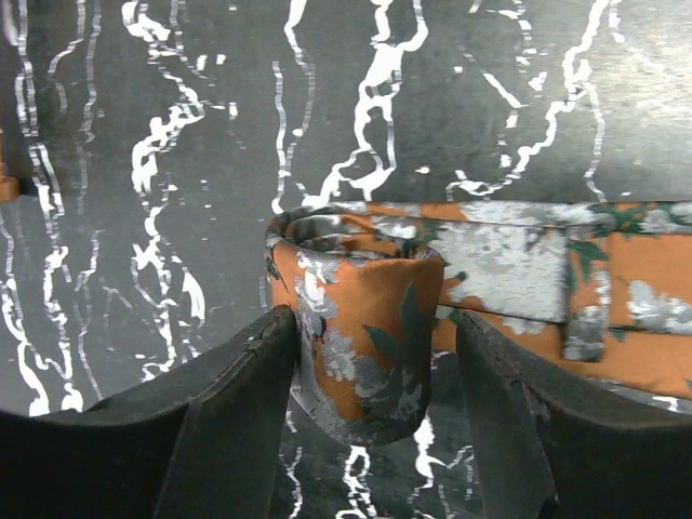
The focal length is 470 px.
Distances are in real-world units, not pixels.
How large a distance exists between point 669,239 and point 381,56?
0.408ft

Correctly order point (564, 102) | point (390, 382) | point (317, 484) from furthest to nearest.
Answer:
1. point (317, 484)
2. point (564, 102)
3. point (390, 382)

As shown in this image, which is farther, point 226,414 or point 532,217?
point 532,217

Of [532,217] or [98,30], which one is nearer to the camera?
[532,217]

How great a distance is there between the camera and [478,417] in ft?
0.368

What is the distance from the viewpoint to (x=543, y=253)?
0.517ft

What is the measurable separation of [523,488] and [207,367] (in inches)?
2.51

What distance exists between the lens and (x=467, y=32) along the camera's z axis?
16.9 cm

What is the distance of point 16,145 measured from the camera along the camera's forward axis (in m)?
0.305

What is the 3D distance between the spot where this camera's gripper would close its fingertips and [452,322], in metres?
0.047

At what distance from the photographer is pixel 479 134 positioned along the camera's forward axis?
6.84 inches

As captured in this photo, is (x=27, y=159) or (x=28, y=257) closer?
(x=27, y=159)

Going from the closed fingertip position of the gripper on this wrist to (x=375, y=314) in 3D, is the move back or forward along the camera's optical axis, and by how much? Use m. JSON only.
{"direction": "back", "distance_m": 0.026}

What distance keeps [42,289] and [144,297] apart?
0.096 m

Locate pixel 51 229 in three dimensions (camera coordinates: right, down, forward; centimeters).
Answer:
(-18.4, -1.9, 30.6)

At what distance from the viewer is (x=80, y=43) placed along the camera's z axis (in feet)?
0.859

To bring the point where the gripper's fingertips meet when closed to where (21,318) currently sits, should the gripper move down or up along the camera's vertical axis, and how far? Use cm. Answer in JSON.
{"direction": "down", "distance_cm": 2.2}

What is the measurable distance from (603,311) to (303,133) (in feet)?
0.462

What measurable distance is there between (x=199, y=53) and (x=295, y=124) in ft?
0.206

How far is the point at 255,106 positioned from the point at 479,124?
10.3cm

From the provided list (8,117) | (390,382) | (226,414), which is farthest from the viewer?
(8,117)

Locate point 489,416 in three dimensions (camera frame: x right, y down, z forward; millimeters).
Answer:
(32, 35, 101)

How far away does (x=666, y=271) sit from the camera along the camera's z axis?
141 millimetres

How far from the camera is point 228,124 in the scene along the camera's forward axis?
0.227 m

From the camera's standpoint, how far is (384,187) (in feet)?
0.642

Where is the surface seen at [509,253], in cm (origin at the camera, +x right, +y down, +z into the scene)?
(5.9, -0.2, 16.3)

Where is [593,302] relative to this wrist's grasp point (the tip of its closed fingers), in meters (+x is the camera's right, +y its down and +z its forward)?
(0.074, -0.005, 0.001)
